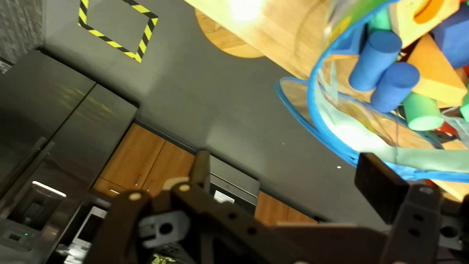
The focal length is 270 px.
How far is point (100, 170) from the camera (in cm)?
205.3
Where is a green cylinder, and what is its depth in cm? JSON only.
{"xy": [421, 111], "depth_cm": 35.4}
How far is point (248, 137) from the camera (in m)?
2.44
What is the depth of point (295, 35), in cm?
52.0
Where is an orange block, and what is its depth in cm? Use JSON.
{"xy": [434, 73], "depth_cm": 33.4}
